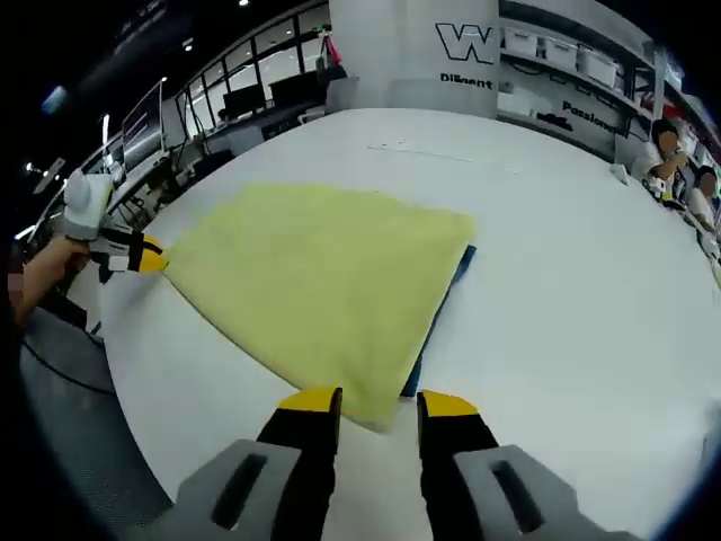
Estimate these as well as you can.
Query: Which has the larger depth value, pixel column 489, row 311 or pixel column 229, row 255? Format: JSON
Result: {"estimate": "pixel column 229, row 255"}
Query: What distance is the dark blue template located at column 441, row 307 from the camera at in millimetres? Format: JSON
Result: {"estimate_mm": 166}
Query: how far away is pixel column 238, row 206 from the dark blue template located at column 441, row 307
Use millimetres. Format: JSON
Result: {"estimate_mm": 327}
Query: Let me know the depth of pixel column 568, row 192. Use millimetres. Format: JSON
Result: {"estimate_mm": 286}
